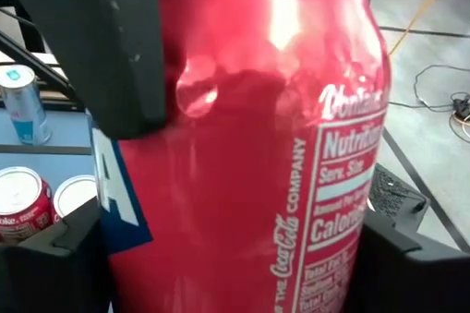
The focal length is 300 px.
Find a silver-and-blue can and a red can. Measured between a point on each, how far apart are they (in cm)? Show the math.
Silver-and-blue can: pixel (16, 78), depth ≈ 43.5 cm
Red can: pixel (16, 193), depth ≈ 28.7 cm
Offset across the image ≈ 17.1 cm
Depth offset = 43.5 - 28.7 = 14.8 cm
Straight-line distance = sqrt(offset across the image^2 + depth offset^2) = sqrt(17.1^2 + 14.8^2) = 22.6 cm
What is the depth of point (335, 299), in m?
0.069
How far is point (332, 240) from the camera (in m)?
0.064
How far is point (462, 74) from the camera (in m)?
2.730
